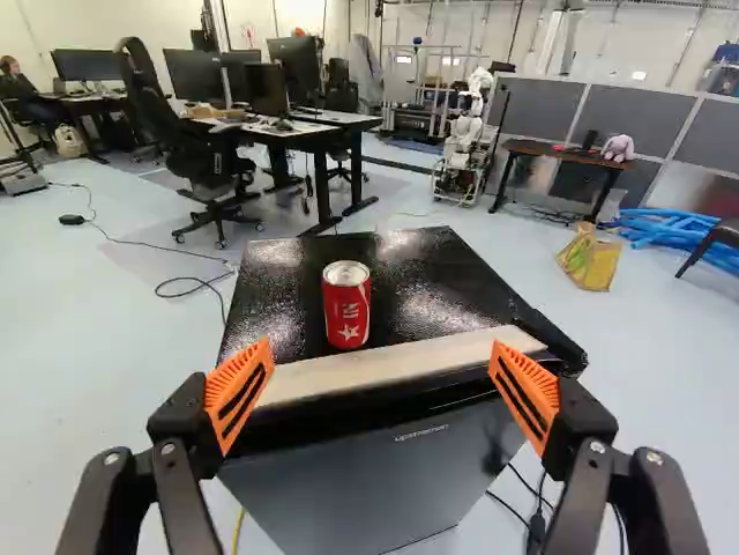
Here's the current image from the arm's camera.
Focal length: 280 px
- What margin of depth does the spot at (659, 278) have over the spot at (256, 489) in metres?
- 1.8 meters
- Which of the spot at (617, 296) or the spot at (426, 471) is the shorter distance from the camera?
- The spot at (426, 471)
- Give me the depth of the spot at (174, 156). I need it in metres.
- 1.7 meters
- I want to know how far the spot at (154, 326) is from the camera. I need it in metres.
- 1.4 meters
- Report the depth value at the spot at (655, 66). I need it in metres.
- 5.0 meters
